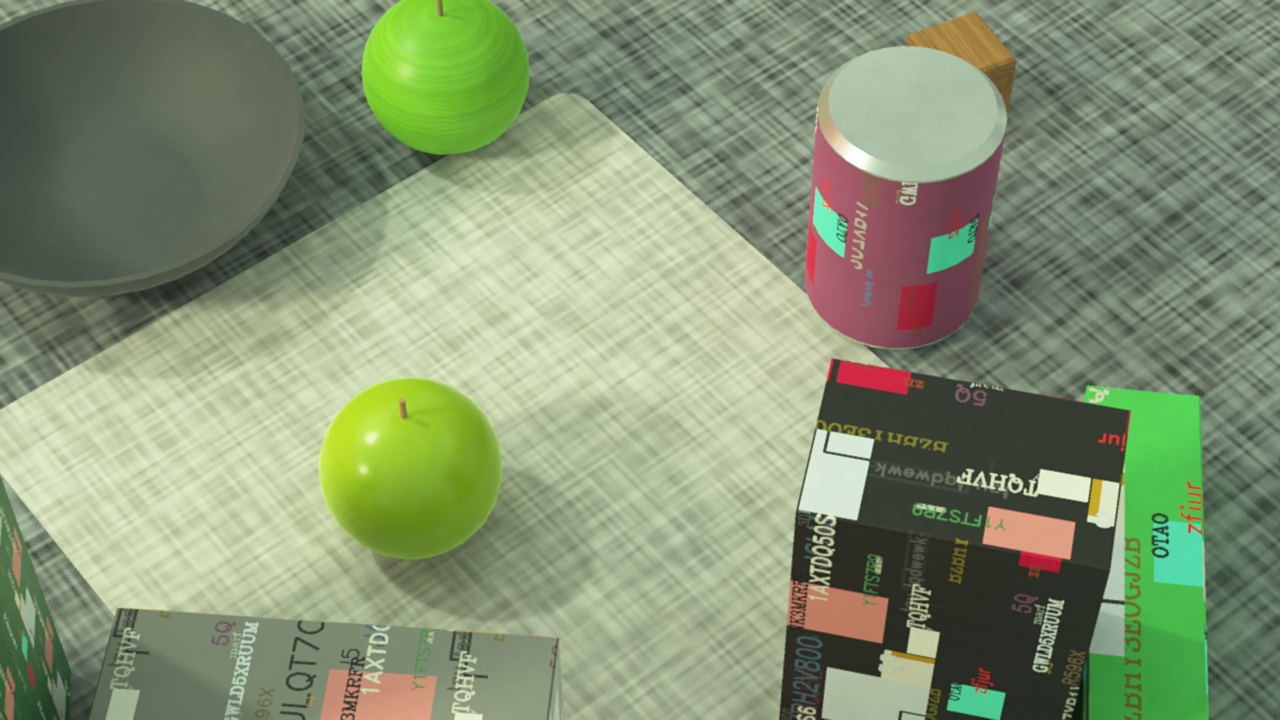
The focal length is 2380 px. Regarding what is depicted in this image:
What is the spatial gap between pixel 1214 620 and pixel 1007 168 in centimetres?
24.4

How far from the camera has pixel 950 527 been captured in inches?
29.64

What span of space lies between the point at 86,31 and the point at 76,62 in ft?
0.048

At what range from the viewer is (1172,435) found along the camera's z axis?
3.024ft

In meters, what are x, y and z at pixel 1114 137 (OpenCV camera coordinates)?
(0.214, -0.100, 1.073)

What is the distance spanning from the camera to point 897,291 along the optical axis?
962 mm

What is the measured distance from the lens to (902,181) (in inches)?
35.90

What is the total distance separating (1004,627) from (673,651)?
0.540 feet

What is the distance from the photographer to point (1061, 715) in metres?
0.814

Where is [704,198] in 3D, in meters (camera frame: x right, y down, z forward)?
(0.028, -0.071, 1.051)

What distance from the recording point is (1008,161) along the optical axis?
1064 mm

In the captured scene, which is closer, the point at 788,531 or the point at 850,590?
the point at 850,590

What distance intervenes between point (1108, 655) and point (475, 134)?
14.19 inches

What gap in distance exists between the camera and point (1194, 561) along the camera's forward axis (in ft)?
2.904

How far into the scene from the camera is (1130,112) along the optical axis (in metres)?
1.083

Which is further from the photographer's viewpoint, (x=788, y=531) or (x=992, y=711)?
(x=788, y=531)

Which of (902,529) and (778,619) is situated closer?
(902,529)

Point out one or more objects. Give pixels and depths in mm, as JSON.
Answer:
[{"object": "bowl", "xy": [136, 142], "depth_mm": 1067}]
